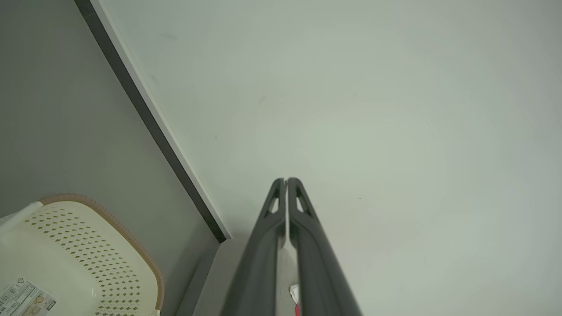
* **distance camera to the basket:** 15.2 inches.
